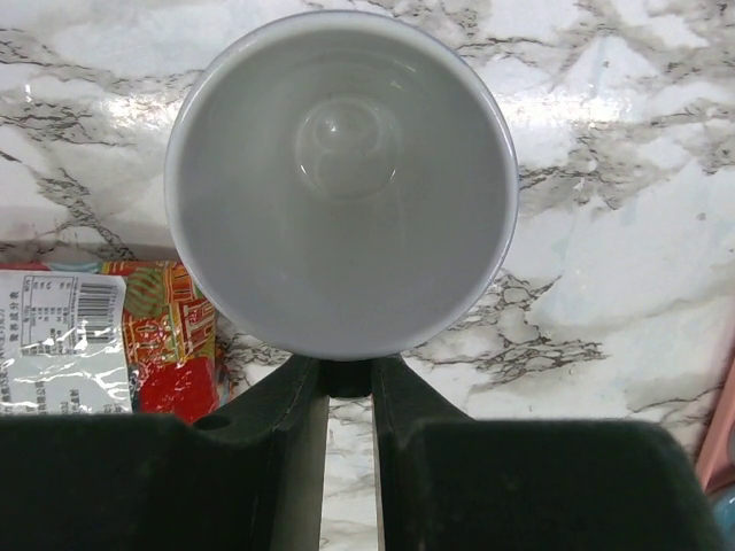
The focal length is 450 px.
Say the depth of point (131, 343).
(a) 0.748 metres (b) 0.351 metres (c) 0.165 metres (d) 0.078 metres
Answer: (c) 0.165 metres
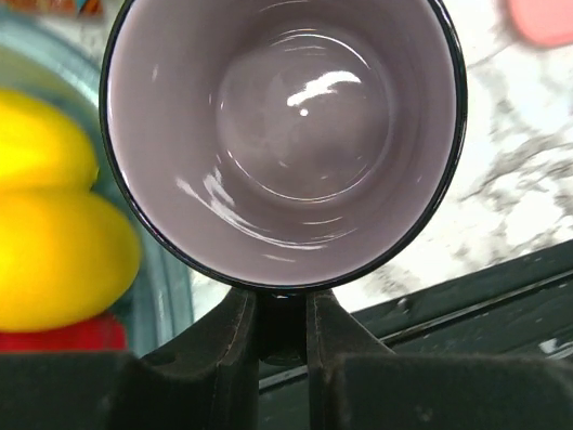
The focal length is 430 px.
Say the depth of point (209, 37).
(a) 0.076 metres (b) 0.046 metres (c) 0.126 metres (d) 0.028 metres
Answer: (c) 0.126 metres
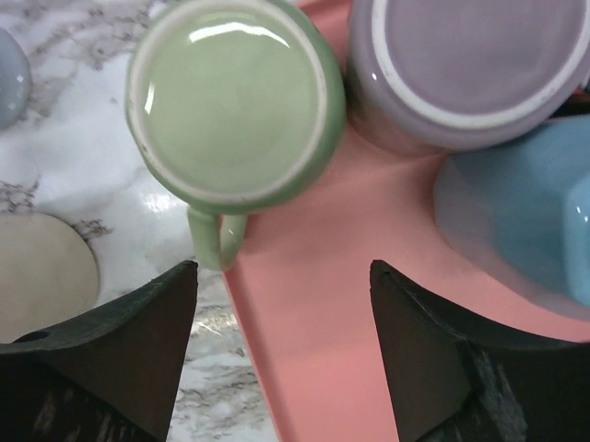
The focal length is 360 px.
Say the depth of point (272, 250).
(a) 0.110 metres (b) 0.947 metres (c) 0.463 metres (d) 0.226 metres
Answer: (d) 0.226 metres
